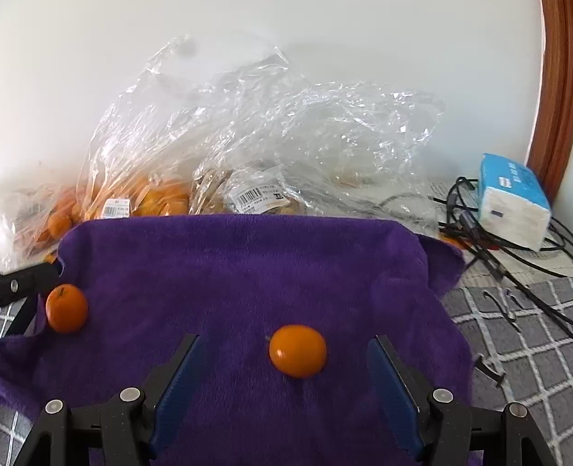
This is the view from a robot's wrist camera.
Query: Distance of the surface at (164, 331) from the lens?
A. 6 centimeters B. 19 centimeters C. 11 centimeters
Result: B
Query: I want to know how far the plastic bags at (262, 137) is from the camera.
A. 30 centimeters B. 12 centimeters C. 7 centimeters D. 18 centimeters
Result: A
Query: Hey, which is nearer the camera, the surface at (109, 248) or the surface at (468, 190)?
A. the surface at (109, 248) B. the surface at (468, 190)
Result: A
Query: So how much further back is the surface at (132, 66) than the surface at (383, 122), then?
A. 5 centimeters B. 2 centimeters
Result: A
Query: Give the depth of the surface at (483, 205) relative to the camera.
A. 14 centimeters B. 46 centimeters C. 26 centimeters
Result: C
